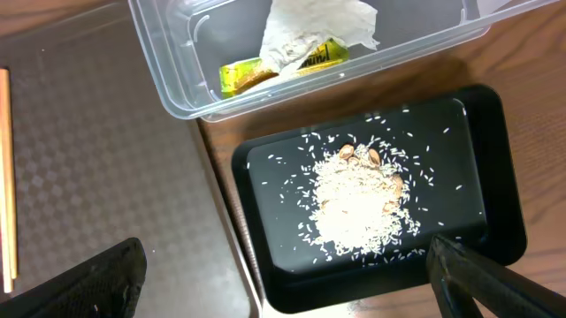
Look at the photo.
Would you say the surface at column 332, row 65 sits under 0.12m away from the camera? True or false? False.
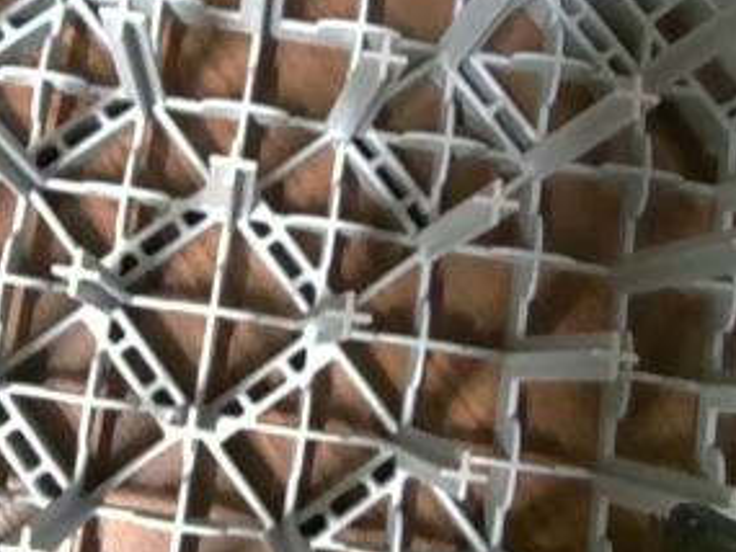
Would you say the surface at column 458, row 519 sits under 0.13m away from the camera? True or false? False.
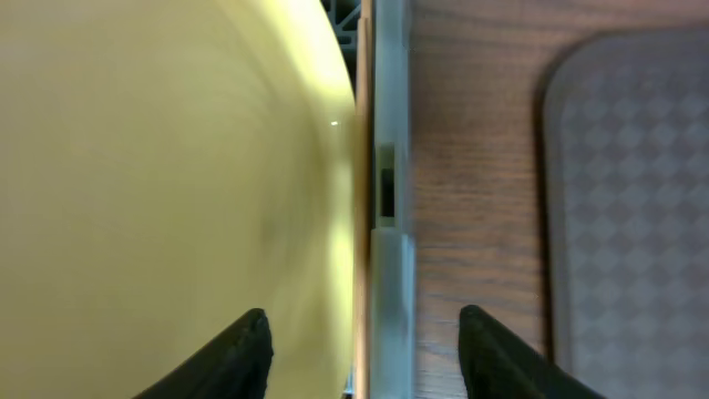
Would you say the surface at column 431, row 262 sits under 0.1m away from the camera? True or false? False.
